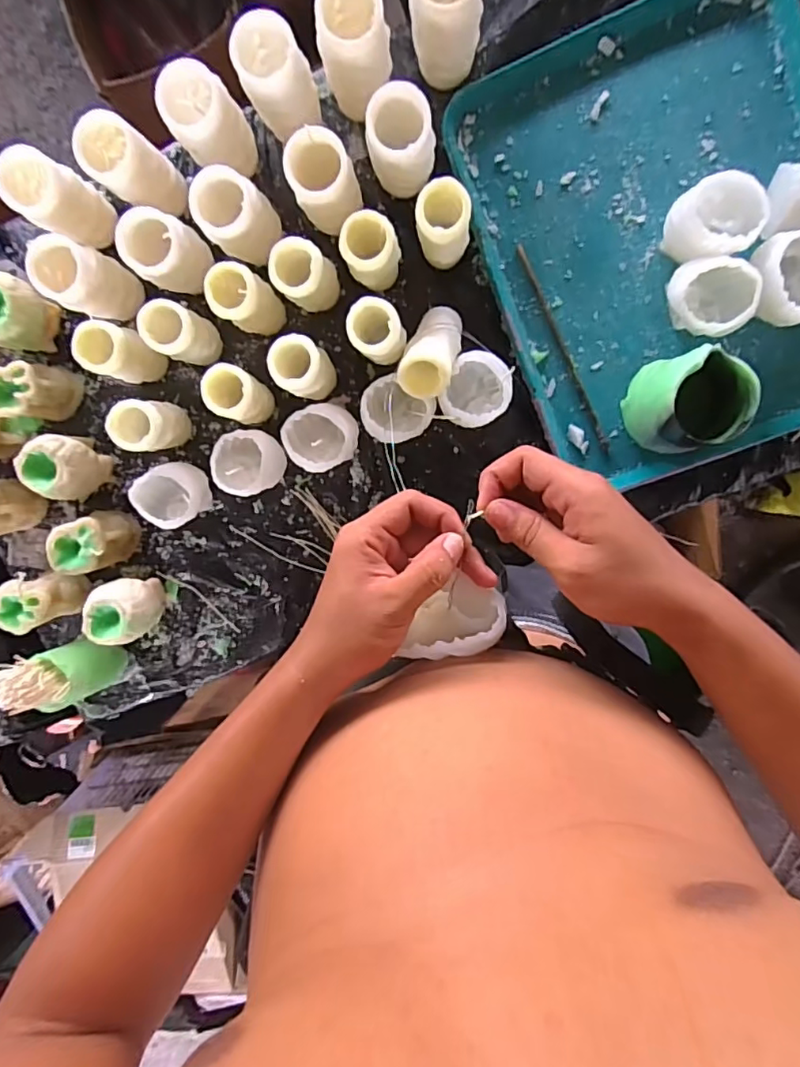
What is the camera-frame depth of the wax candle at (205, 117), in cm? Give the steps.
Edges: (170, 62), (251, 177)
True size across the view: about 14.1 cm
Apparent size = sqrt((251 - 170)^2 + (177 - 62)^2) = 141 px
Focal length: about 560 px
Distance from the camera = focal length * true size / apparent size = 560 * 14.1 / 141 = 56.0 cm
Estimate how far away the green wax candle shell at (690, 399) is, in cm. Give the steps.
Edges: (621, 401), (761, 401)
True size across the view: about 13.5 cm
Apparent size = 761 - 621 = 140 px
Distance from the camera = focal length * true size / apparent size = 560 * 13.5 / 140 = 54.0 cm
